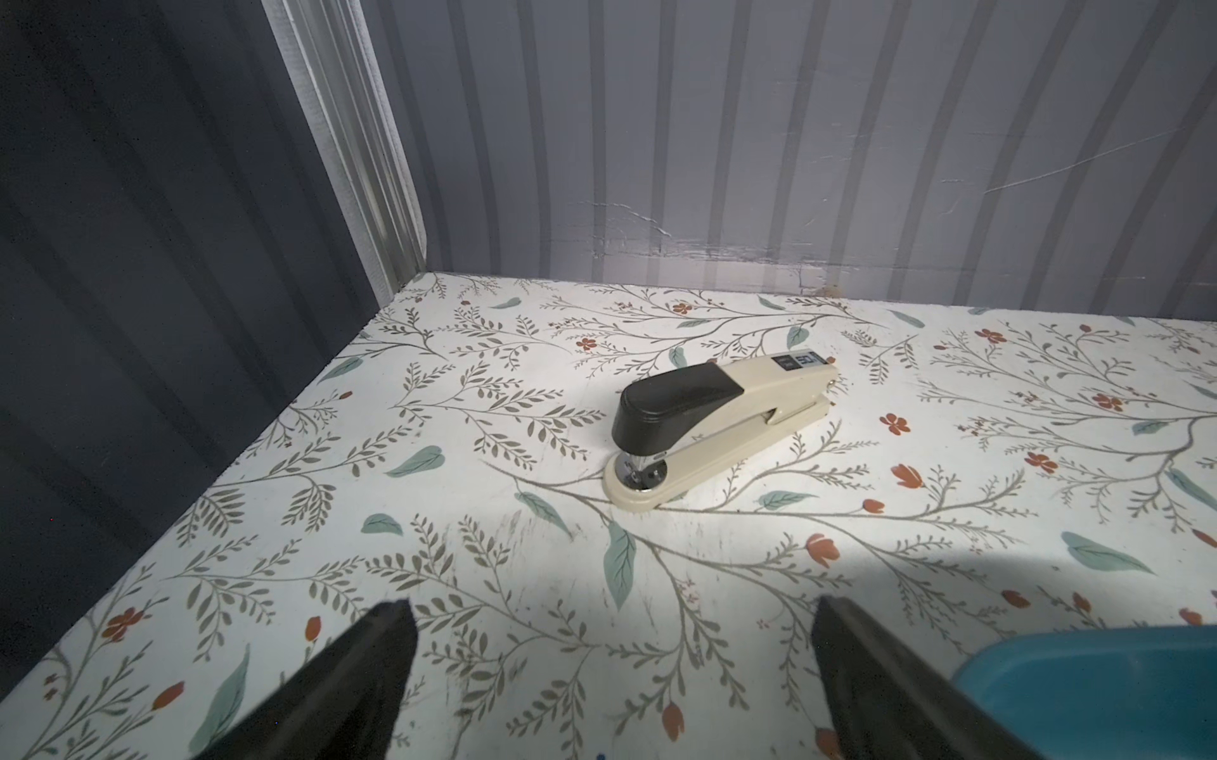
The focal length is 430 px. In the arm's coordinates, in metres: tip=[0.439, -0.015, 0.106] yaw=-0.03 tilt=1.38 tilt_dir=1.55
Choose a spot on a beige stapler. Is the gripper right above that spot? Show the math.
Beige stapler: pixel (718, 420)
Spot straight below the gripper: (617, 751)
Error right in the image ≈ 0.055 m
Error up in the image ≈ 0.117 m
Image right, in the arm's axes = (cos(yaw), sin(yaw)) = (cos(-0.03), sin(-0.03)) = (1.000, -0.030)
Image up, in the arm's axes = (-sin(yaw), cos(yaw)) = (0.030, 1.000)
Move = error right · image right + error up · image up = 0.055 · (1.000, -0.030) + 0.117 · (0.030, 1.000) = (0.059, 0.115) m
New position = tip + move = (0.439, -0.015) + (0.059, 0.115) = (0.498, 0.100) m
Distance to move = √(0.059² + 0.115²) = 0.129 m
Lined up (within 0.02 m)? 0.129 ≥ 0.02, so no
